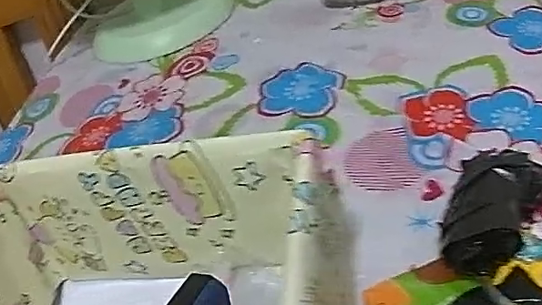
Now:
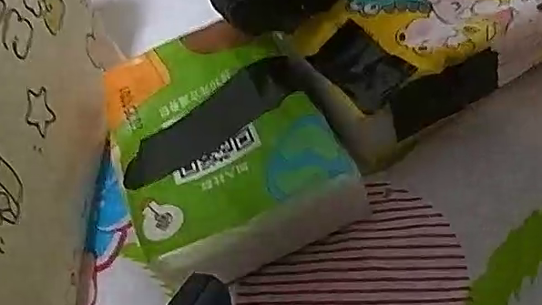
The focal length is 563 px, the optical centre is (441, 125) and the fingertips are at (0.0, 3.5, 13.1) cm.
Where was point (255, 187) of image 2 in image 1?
out of view
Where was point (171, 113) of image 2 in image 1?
out of view
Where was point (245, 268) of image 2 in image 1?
out of view
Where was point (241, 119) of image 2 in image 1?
out of view
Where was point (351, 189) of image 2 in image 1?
out of view
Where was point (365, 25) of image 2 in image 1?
[526, 269]
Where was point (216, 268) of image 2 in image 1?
out of view
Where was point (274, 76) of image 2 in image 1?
[481, 299]
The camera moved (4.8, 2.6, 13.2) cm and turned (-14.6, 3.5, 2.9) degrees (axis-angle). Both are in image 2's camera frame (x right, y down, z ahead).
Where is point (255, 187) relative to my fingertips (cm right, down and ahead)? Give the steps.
Match in image 1: out of view, so can't triangulate
Estimated depth: about 12.4 cm
Right of the camera: about -4.3 cm
Down from the camera: about 1.4 cm
From the fingertips = (right, down, depth) - fingertips = (-4.3, 1.4, 12.4) - (0.0, 3.5, 13.1) = (-4.3, -2.1, -0.7) cm
If I closed now, would that point be between the fingertips? no
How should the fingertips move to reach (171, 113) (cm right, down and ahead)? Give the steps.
Match in image 1: out of view, so can't triangulate
Estimated depth: about 13.9 cm
Right of the camera: about -7.3 cm
Down from the camera: about -0.3 cm
From the fingertips = (right, down, depth) - fingertips = (-7.3, -0.3, 13.9) - (0.0, 3.5, 13.1) = (-7.3, -3.8, 0.8) cm
If I closed now, would that point be between the fingertips? no
